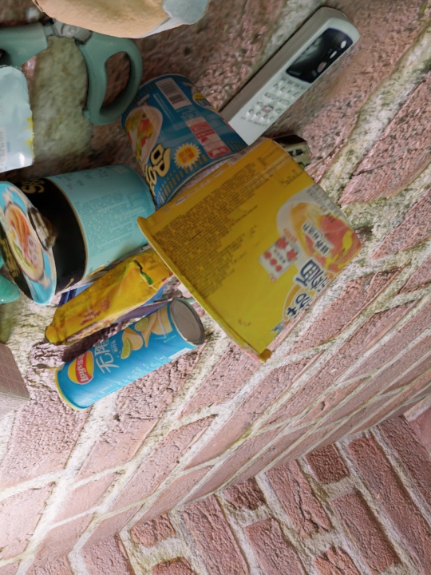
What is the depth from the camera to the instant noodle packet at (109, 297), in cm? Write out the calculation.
Edge pixels: (50, 343), (163, 260)
Actual size across the line of sight ≈ 13.1 cm
Size in the image = √((163 - 50)² + (343 - 260)²) = 140 px
Focal length ≈ 730 px
Distance from the camera = focal length × actual size / size in the image = 730 × 13.1 / 140 = 68.3 cm
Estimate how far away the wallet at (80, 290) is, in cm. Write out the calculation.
Edge pixels: (60, 295), (164, 292)
Actual size across the line of sight ≈ 11.9 cm
Size in the image = √((164 - 60)² + (295 - 292)²) = 104 px
Distance from the camera = focal length × actual size / size in the image = 730 × 11.9 / 104 = 83.5 cm
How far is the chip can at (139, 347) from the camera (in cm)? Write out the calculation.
Edge pixels: (59, 394), (198, 315)
Actual size across the line of sight ≈ 21.3 cm
Size in the image = √((198 - 59)² + (394 - 315)²) = 160 px
Distance from the camera = focal length × actual size / size in the image = 730 × 21.3 / 160 = 97.2 cm
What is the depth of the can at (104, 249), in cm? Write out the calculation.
Edge pixels: (83, 198), (83, 287)
Actual size across the line of sight ≈ 9.1 cm
Size in the image = 287 - 198 = 89 px
Distance from the camera = focal length × actual size / size in the image = 730 × 9.1 / 89 = 74.6 cm
